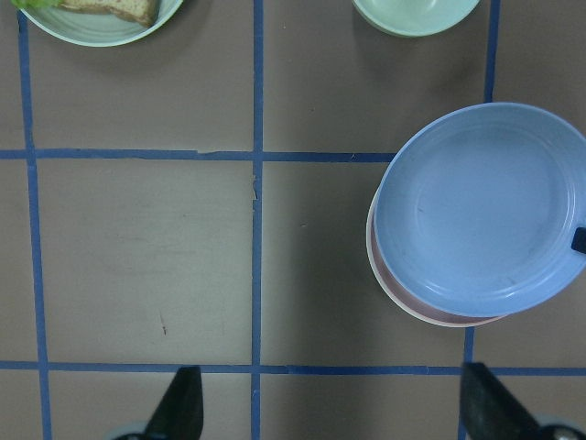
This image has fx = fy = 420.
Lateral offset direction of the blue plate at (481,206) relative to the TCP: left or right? right
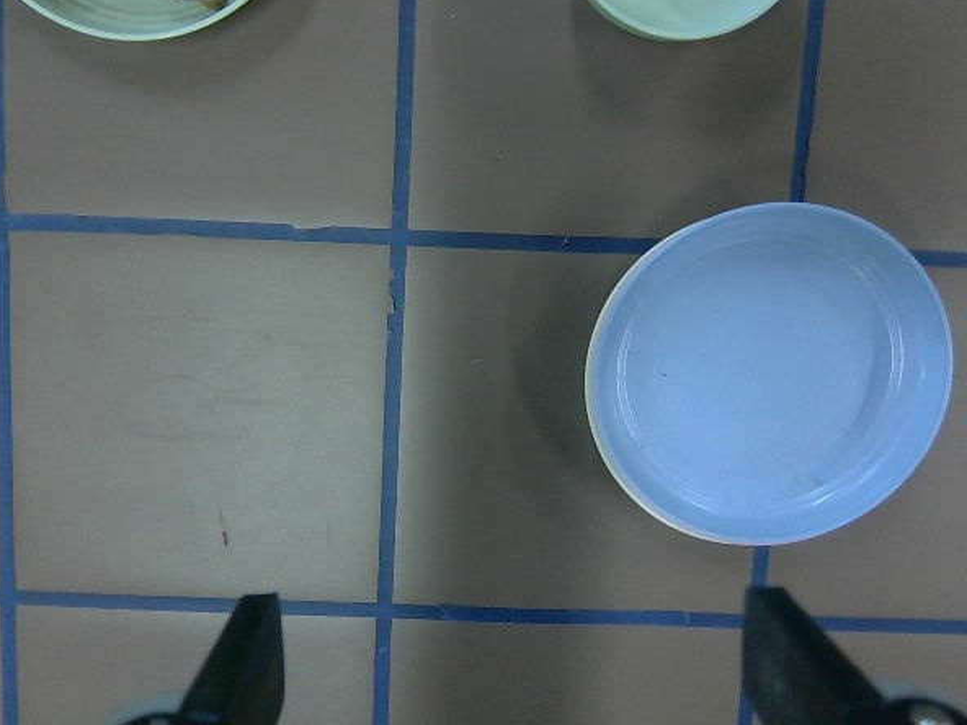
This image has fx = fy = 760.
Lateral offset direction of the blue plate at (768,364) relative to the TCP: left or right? right
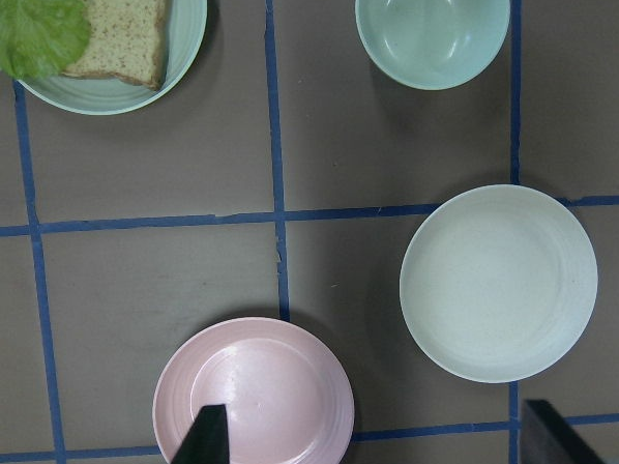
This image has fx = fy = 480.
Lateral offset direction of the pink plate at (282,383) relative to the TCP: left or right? left
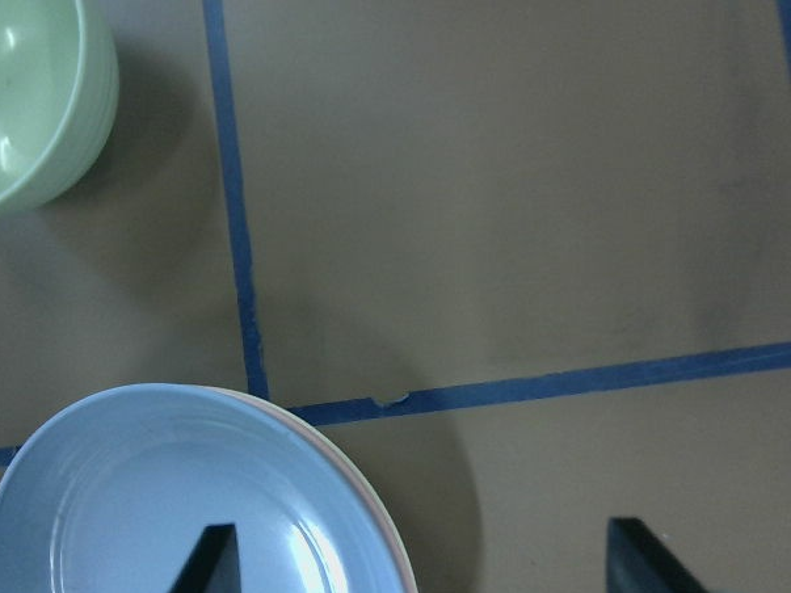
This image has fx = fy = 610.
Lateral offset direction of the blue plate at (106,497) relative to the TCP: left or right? left
